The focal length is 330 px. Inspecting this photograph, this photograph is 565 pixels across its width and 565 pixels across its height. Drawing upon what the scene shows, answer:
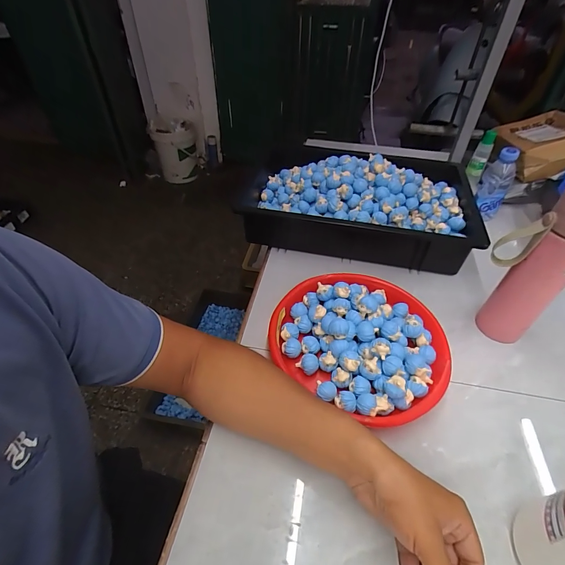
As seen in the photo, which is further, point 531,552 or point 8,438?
point 531,552

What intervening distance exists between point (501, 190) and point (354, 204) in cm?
33.2

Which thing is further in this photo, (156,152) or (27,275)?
(156,152)

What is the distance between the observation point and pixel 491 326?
1.676 ft

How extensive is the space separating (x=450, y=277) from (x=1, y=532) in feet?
2.18

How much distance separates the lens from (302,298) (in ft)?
1.78

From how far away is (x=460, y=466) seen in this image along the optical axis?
0.39 meters

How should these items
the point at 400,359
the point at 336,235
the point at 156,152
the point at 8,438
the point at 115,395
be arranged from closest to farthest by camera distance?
the point at 8,438 < the point at 400,359 < the point at 336,235 < the point at 115,395 < the point at 156,152

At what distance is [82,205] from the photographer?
162.0cm

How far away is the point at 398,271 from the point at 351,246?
0.344 ft

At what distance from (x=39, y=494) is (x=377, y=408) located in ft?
1.14

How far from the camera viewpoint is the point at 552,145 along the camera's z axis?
0.73m

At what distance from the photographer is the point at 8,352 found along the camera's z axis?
24.1 cm

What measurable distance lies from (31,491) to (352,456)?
277mm

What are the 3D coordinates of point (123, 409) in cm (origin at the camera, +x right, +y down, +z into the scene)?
(-55.0, 43.9, 114.0)

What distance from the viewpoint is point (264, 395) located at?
36.9 cm

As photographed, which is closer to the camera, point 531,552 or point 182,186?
point 531,552

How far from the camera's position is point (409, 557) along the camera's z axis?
0.32 m

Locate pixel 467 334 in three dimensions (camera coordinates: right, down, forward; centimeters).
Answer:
(29.3, 8.3, 52.3)

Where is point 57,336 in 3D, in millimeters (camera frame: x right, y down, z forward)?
(-189, 45, 276)

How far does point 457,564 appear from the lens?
0.991ft

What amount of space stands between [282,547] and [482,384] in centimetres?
33.5

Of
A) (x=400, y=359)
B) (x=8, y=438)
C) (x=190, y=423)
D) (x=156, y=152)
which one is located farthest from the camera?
(x=156, y=152)
